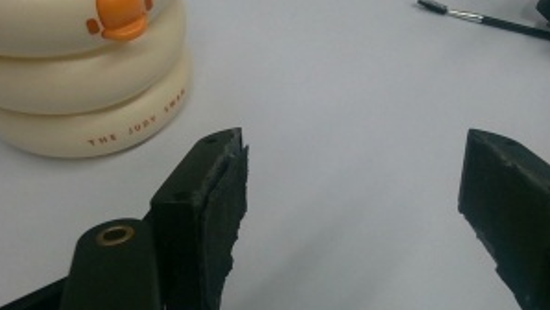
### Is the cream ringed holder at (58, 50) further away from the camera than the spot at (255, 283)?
No

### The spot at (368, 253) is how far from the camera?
19.7 cm

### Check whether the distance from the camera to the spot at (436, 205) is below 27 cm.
Yes

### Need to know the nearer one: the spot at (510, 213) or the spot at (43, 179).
The spot at (510, 213)

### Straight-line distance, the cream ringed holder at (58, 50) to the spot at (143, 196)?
8.1 cm

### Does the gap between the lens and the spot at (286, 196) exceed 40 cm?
No

